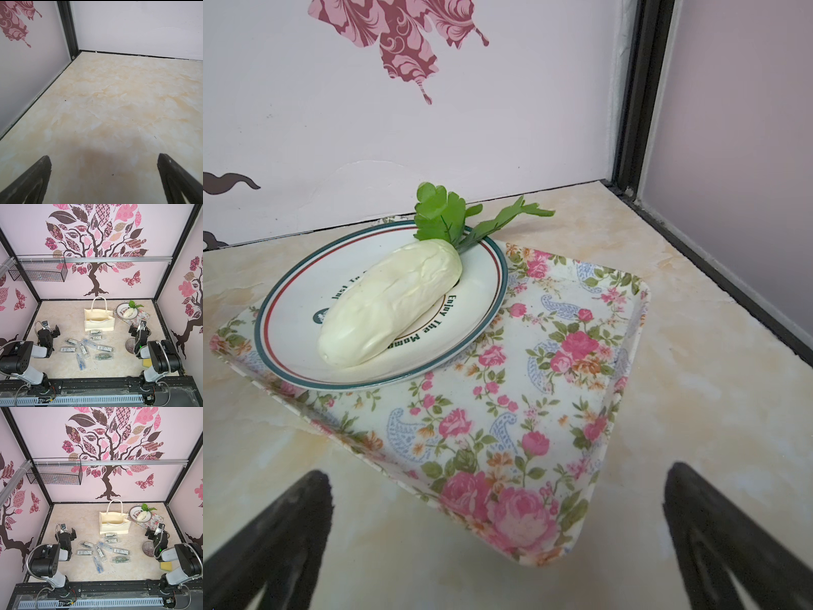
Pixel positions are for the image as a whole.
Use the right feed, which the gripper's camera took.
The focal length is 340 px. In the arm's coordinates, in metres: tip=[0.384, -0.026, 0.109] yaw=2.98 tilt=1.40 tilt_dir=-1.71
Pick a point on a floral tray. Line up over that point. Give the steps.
Floral tray: at (551, 422)
Spot straight below the gripper: (517, 605)
Offset right in the picture ≈ 0.024 m
Offset up in the picture ≈ 0.081 m
Picture right, in the arm's axes = (cos(yaw), sin(yaw)) = (cos(2.98), sin(2.98)) = (-0.987, 0.161)
Picture up, in the arm's axes = (-sin(yaw), cos(yaw)) = (-0.161, -0.987)
Move = offset right * picture right + offset up * picture up = 0.024 * (-0.987, 0.161) + 0.081 * (-0.161, -0.987) = (-0.037, -0.076) m
Target = tip + move = (0.384, -0.026) + (-0.037, -0.076) = (0.347, -0.102) m
Length of the move = sqrt((-0.037)^2 + (-0.076)^2) = 0.085 m
Lined up before moving (within 0.02 m)? 0.085 >= 0.02, so no
